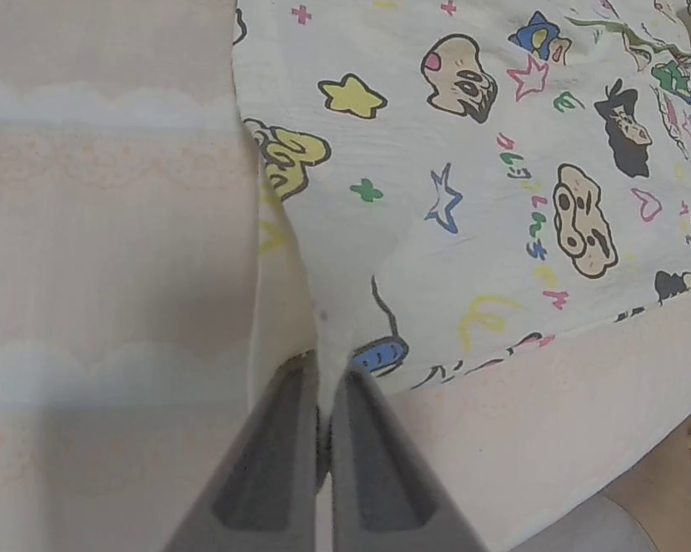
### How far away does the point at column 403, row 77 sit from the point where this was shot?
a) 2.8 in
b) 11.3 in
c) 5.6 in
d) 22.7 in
c

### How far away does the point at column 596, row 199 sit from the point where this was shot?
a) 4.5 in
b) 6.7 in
b

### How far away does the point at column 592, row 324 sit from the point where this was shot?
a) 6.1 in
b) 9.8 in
a

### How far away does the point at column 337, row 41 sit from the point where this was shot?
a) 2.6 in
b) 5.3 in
b

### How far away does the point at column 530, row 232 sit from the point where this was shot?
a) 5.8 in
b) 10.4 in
a

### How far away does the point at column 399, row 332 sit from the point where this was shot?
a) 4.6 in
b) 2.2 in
a

